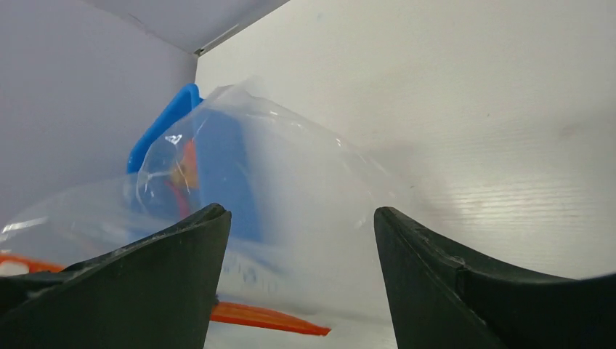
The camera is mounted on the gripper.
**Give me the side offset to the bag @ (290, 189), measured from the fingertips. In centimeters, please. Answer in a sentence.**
Measured sideways from the fingers, the position of the bag @ (290, 189) is 2.3 cm to the left.

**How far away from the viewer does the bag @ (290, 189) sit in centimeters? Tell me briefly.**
The bag @ (290, 189) appears at a camera distance of 52.9 cm.

